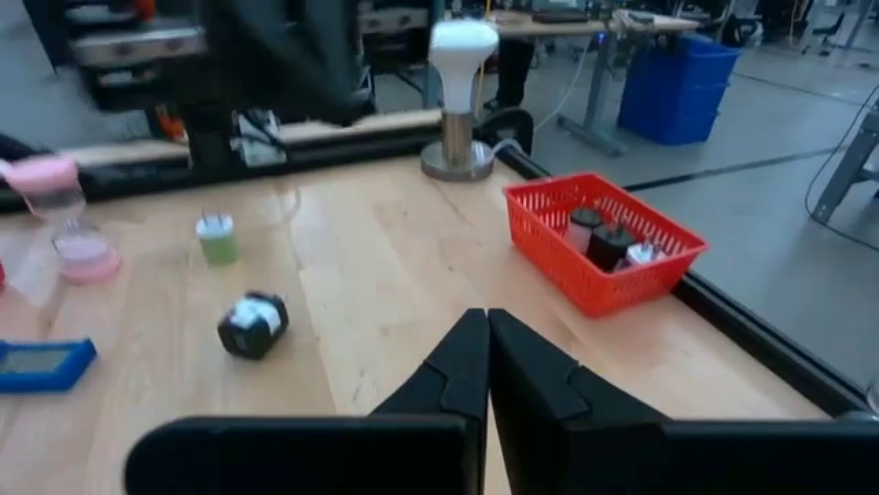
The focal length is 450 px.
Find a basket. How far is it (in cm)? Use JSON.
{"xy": [602, 293], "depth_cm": 33.6}
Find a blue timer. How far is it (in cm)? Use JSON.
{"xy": [44, 366], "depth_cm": 29.5}
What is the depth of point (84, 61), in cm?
18.6
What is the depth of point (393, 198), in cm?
52.7
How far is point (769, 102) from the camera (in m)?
3.719
